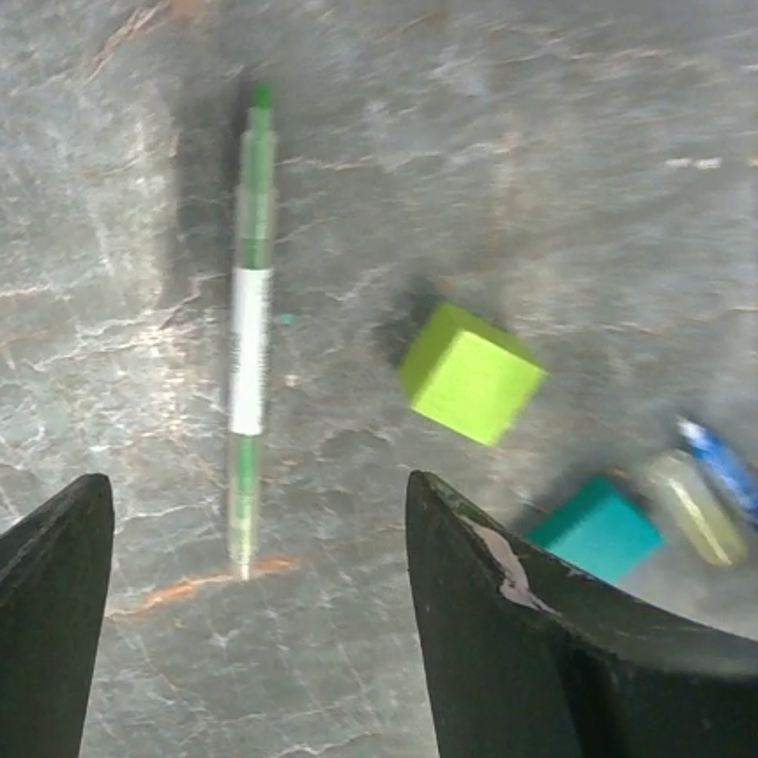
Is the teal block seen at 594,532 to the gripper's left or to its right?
Right.
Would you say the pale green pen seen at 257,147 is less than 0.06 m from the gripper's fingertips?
No.
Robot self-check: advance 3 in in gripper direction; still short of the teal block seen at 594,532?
No.
